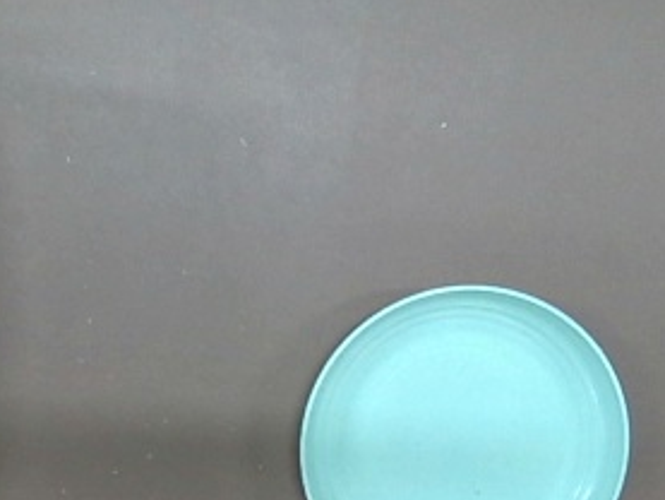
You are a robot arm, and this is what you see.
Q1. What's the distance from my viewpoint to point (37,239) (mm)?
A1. 558 mm

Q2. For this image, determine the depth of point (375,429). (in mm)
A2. 574 mm

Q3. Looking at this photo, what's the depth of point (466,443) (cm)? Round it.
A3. 58 cm

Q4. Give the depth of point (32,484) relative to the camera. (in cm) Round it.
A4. 56 cm

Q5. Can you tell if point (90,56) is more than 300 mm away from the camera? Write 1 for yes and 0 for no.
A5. 1

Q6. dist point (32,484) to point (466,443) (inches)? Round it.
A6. 11 in

